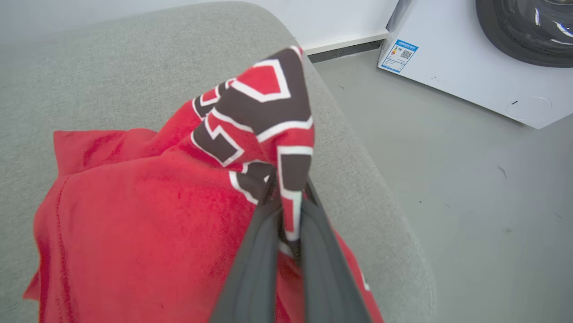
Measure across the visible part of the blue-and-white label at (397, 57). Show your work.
Real size ≈ 9.2 cm
Edge pixels: (389, 69), (408, 43)
Apparent size = √((408 − 389)² + (69 − 43)²) = 32 px
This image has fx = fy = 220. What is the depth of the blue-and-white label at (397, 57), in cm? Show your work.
Depth = focal length × real size ÷ apparent size = 220 × 9.2 ÷ 32 = 63.2 cm
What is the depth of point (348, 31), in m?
0.699
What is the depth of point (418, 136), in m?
0.651
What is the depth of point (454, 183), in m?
0.591
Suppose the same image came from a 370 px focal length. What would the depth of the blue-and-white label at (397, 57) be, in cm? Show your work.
Depth = focal length × real size ÷ apparent size = 370 × 9.2 ÷ 32 = 106.4 cm
